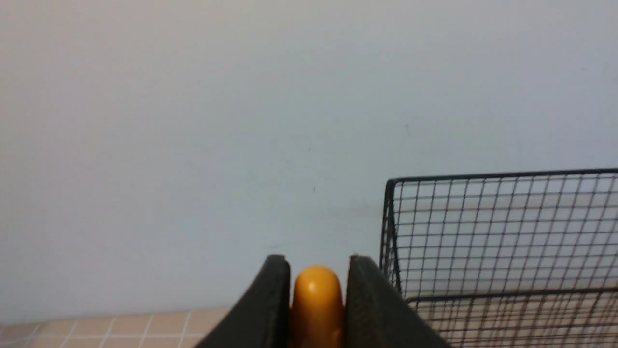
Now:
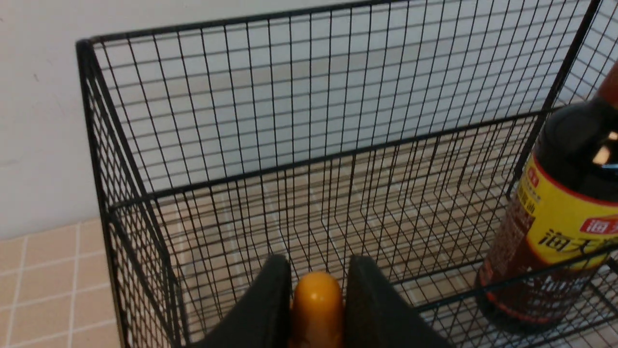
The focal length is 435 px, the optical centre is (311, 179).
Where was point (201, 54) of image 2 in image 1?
[461, 195]
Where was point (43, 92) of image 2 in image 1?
[349, 209]
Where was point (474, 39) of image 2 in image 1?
out of view
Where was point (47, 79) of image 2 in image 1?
[354, 201]
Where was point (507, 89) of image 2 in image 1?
out of view
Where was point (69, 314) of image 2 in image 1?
out of view
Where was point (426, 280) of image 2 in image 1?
out of view
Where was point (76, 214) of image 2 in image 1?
hidden
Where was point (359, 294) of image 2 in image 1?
on the gripper
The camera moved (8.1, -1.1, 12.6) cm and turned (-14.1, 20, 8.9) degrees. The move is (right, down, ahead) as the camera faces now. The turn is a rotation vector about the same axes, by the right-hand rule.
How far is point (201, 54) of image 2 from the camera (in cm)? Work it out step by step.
Same point in image 1: (461, 195)
Lens distortion: small
Without the rotation = (461, 195) rotated by (14.1, -20, -8.9) degrees = (298, 77)
Disparity in x = 298 - 201 = 97 px
Pixels from centre = 298 - 311 = -13 px
Depth = (focal length * move right - pixels from centre * move ahead) / disparity = (435 * 8.1 - (-13) * 12.6) / 97 = (3523.5 - (-163.8)) / 97 = 3687.3 / 97 = 38.0 cm
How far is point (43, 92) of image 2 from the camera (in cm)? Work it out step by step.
Same point in image 1: (349, 209)
Lens distortion: small
Without the rotation = (349, 209) rotated by (14.1, -20, -8.9) degrees = (189, 105)
Disparity in x = 189 - 43 = 146 px
Pixels from centre = 189 - 311 = -122 px
Depth = (focal length * move right - pixels from centre * move ahead) / disparity = (435 * 8.1 - (-122) * 12.6) / 146 = (3523.5 - (-1537.2)) / 146 = 5060.7 / 146 = 34.7 cm
